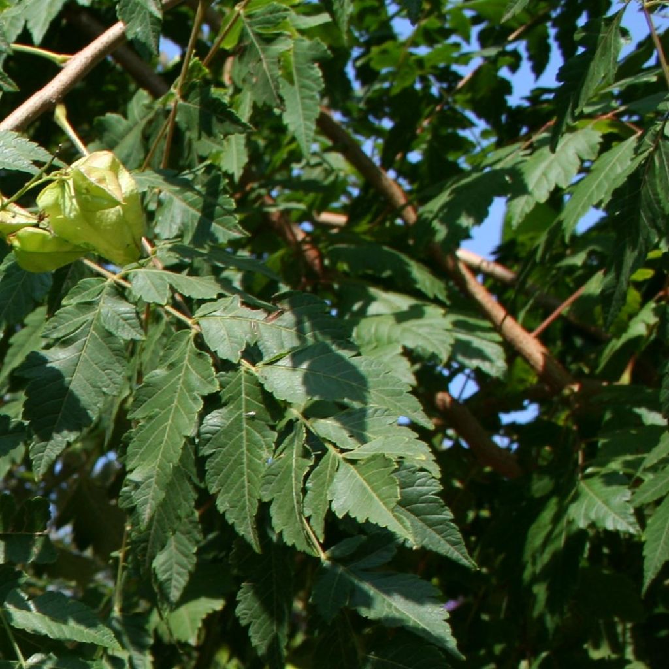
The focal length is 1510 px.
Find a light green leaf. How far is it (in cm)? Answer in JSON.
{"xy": [166, 419], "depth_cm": 57.2}
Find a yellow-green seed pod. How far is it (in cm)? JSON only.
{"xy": [97, 207], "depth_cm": 58.8}
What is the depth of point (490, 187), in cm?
82.5
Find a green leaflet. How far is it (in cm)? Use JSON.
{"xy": [72, 376], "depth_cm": 58.5}
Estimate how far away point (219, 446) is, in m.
0.569
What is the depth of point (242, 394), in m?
0.579
